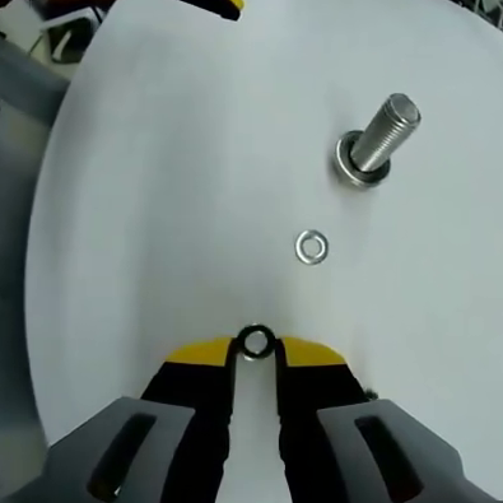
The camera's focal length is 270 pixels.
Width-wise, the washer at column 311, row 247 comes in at 2.0 centimetres.
